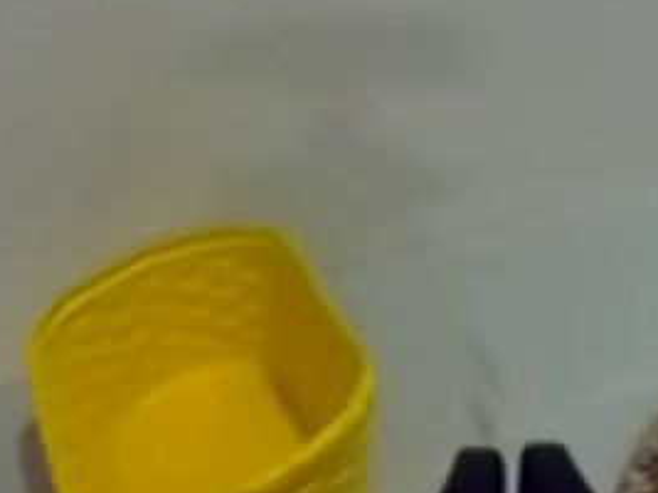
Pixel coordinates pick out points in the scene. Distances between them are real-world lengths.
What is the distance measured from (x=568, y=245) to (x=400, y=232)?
13.6cm

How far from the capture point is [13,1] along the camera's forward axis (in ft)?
1.956

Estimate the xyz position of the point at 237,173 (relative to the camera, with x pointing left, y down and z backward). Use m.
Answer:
(0.068, -0.054, -0.710)

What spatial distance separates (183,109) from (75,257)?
14.3cm

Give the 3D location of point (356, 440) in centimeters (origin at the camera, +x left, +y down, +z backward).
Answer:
(-1.4, 10.4, -50.9)

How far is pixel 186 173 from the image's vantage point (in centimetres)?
69.8

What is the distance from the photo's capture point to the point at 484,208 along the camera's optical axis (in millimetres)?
780

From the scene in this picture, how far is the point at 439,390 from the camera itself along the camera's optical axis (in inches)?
25.74

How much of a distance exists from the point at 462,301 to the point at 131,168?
0.875 ft

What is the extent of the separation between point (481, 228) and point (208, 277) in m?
0.243

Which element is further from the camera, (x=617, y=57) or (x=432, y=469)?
(x=617, y=57)

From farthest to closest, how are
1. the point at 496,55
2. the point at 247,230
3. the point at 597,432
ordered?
the point at 496,55 → the point at 247,230 → the point at 597,432

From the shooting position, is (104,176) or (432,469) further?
(104,176)

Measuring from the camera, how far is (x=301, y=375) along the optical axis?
634mm

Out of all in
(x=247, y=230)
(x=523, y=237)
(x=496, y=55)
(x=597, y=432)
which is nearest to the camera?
(x=597, y=432)

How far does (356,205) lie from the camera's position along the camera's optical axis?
29.51 inches

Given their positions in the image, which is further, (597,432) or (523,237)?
(523,237)

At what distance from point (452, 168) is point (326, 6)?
176mm

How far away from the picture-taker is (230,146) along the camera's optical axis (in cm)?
69.7

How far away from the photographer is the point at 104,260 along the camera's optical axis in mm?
719

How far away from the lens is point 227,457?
636 millimetres

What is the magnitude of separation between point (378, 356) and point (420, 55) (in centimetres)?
22.3

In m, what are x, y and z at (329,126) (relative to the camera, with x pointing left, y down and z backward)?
(0.001, -0.088, -0.706)
